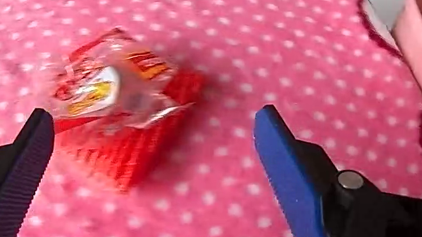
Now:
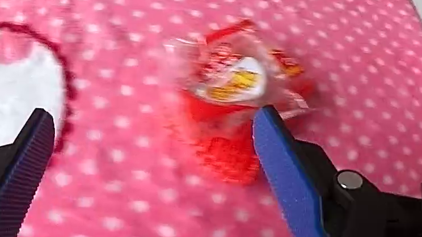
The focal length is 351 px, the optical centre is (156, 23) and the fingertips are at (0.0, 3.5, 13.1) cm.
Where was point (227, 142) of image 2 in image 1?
[99, 153]
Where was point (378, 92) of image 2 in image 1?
[297, 67]
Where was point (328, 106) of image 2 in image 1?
[231, 96]
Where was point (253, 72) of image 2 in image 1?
[108, 81]
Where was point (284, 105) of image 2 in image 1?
[152, 106]
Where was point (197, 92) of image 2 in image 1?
[56, 110]
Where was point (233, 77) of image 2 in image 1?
[92, 90]
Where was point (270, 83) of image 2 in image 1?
[123, 89]
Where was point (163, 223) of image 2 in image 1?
[57, 235]
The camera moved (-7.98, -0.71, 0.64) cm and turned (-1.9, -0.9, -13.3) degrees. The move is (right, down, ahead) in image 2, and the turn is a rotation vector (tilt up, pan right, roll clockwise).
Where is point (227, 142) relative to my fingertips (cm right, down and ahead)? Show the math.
In image 1: (99, 153)
Lens distortion: small
With the camera's turn undone = (99, 153) rotated by (1.9, 0.9, 13.3) degrees = (79, 124)
Disparity in x = 79 - 227 = -148 px
Pixels from centre = 79 - 156 = -77 px
Depth = (focal length * move right - pixels from centre * move ahead) / disparity = (351 * (-7.98) - (-77) * 0.64) / (-148) = (-2800.98 - (-49.28)) / (-148) = -2751.7 / (-148) = 18.6 cm
Right of the camera ≈ 4.0 cm
Down from the camera ≈ 6.7 cm
Offset = (right, down, depth) - fingertips = (4.0, 6.7, 18.6) - (0.0, 3.5, 13.1) = (4.0, 3.2, 5.5) cm
Between the fingers? no
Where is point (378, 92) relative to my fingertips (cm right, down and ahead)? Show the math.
In image 1: (297, 67)
Lens distortion: too large to triangulate
Depth ≈ 23.6 cm
Right of the camera ≈ 17.8 cm
Down from the camera ≈ 5.5 cm
Offset = (right, down, depth) - fingertips = (17.8, 5.5, 23.6) - (0.0, 3.5, 13.1) = (17.8, 2.0, 10.5) cm
Between the fingers? no
